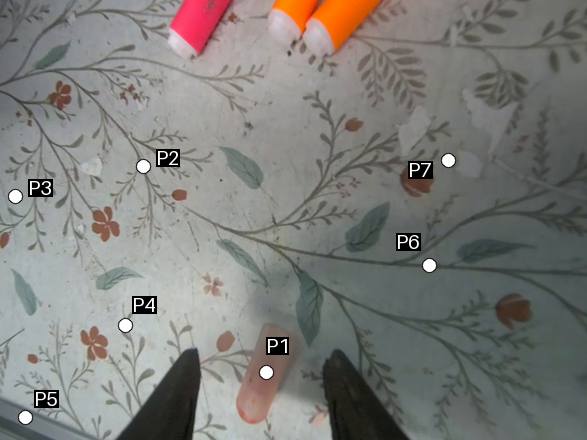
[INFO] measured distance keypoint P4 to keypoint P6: 15.1 cm
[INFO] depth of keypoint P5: 15.1 cm
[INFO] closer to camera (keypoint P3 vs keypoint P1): Keypoint P1
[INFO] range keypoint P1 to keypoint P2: 11.3 cm
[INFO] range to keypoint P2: 13.0 cm
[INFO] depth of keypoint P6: 11.4 cm
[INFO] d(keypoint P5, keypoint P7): 26.8 cm
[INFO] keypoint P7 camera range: 11.1 cm
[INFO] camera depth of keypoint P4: 13.6 cm
